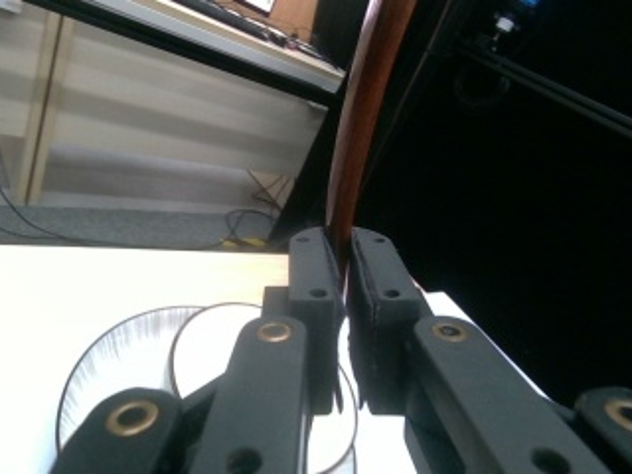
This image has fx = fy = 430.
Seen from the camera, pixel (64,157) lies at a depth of 5.2 ft.
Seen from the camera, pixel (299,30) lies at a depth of 6.6 ft.
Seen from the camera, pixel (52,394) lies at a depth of 0.8 ft.
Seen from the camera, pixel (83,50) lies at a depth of 3.9 ft.
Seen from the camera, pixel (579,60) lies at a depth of 3.7 ft.
